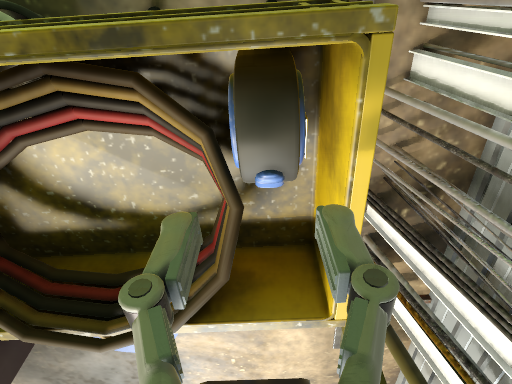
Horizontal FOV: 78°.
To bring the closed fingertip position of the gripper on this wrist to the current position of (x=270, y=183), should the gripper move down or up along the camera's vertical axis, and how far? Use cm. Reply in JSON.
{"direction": "up", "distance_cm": 2.2}

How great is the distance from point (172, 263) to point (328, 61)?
147mm

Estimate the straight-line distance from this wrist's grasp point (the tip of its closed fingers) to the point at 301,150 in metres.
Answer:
0.063

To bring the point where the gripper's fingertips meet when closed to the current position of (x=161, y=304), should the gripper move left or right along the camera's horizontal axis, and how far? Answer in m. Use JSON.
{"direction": "left", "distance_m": 0.028}

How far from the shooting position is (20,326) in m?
0.210

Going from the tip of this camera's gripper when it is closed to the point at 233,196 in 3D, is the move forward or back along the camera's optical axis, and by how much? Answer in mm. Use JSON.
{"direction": "forward", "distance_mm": 66}

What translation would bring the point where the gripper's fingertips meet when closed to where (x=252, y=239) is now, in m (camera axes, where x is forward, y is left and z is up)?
(0.159, 0.004, -0.025)

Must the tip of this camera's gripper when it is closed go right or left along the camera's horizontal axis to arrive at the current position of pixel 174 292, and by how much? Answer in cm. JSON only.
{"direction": "left", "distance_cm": 2.6}

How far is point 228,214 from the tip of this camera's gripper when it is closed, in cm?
7.5

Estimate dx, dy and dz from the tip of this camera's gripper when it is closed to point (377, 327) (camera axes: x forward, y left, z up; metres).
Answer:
(-0.040, -0.030, -0.017)

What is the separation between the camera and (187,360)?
1.565m

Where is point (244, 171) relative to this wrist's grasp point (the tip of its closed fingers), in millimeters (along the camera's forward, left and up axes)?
(47, 7, 28)

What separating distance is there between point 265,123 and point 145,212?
0.507 ft

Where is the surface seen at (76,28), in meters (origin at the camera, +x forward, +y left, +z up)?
(0.119, 0.068, 0.062)

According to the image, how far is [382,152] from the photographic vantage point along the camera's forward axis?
3.067 ft

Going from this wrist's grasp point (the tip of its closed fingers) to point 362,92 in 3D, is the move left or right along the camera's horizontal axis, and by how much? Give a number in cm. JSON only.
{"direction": "right", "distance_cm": 4.4}

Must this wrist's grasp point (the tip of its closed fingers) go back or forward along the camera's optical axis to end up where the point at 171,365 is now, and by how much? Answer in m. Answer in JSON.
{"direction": "back", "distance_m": 0.043}

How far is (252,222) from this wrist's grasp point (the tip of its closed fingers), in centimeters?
14.9

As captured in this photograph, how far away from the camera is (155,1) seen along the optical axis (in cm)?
71.9

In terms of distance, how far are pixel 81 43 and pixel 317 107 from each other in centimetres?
14.2
